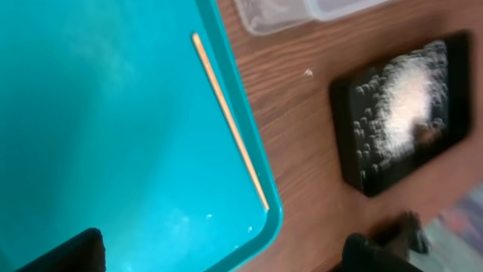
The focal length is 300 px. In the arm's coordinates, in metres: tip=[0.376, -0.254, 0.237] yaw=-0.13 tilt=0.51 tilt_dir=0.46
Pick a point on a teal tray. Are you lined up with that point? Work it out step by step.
Teal tray: at (81, 141)
Going straight down, the gripper lands at: (124, 131)
Offset right in the image ~ -0.042 m
Offset up in the image ~ -0.009 m
Image right, in the arm's axes = (cos(yaw), sin(yaw)) = (cos(-0.13), sin(-0.13)) = (0.992, -0.130)
Image up, in the arm's axes = (-sin(yaw), cos(yaw)) = (0.130, 0.992)
Move = offset right * image right + offset up * image up = -0.042 * (0.992, -0.130) + (-0.009) * (0.130, 0.992) = (-0.043, -0.003) m
Goal = tip + move = (0.376, -0.254) + (-0.043, -0.003) = (0.333, -0.257) m
Distance to move = sqrt((-0.043)**2 + (-0.003)**2) = 0.043 m
Lined up (within 0.02 m)? 0.043 >= 0.02, so no
